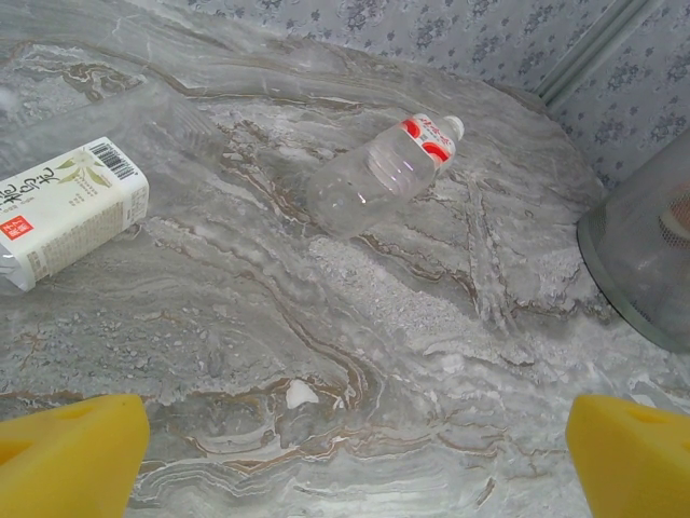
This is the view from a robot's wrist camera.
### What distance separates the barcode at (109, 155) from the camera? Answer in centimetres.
24.3 centimetres

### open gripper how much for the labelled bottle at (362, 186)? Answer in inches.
2.3 inches

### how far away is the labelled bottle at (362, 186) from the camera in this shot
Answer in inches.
12.3 inches

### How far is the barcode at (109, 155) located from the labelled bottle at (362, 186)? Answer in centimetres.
16.4 centimetres

